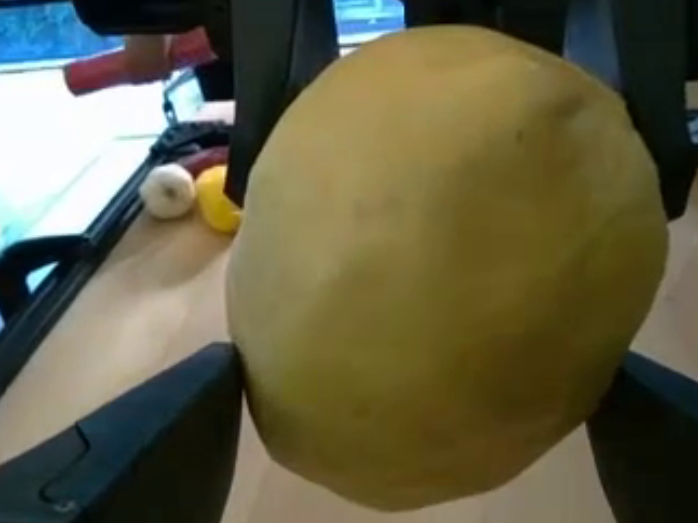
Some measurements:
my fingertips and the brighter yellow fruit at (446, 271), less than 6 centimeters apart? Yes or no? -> Yes
